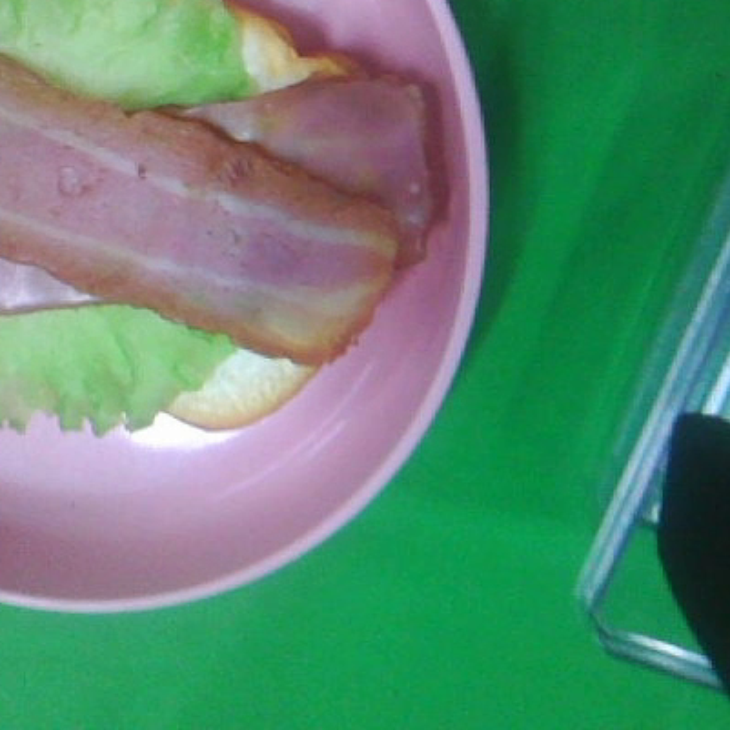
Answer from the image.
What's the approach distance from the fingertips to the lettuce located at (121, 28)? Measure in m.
0.096 metres in the pointing direction.
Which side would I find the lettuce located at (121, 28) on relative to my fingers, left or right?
It's left for the lettuce located at (121, 28).
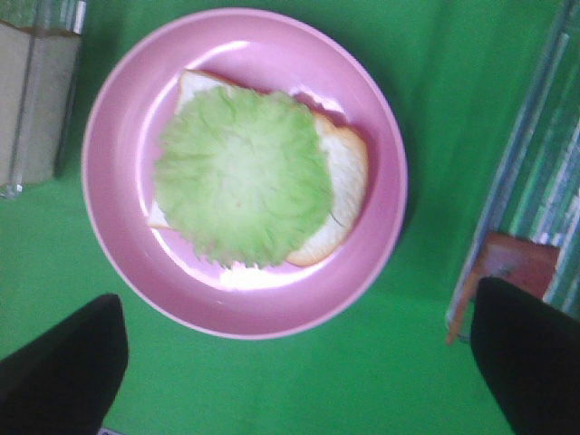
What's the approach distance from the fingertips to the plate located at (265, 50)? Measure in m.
0.194 metres in the pointing direction.
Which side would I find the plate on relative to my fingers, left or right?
It's left for the plate.
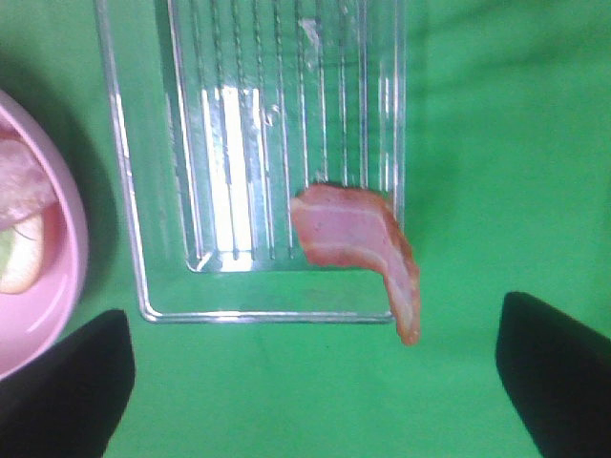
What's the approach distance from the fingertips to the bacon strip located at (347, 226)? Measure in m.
0.142 metres in the pointing direction.
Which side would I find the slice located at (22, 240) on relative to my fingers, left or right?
It's left for the slice located at (22, 240).
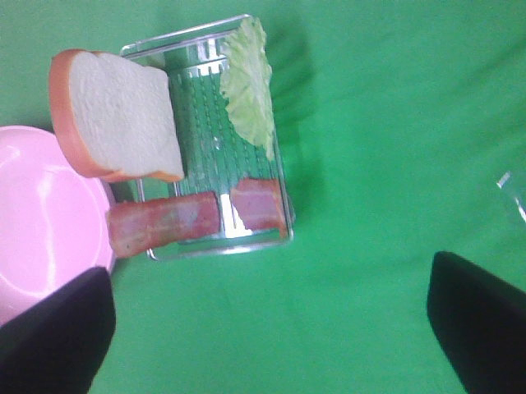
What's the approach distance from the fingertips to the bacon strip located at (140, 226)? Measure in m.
0.219 metres in the pointing direction.
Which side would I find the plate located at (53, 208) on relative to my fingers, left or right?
It's left for the plate located at (53, 208).
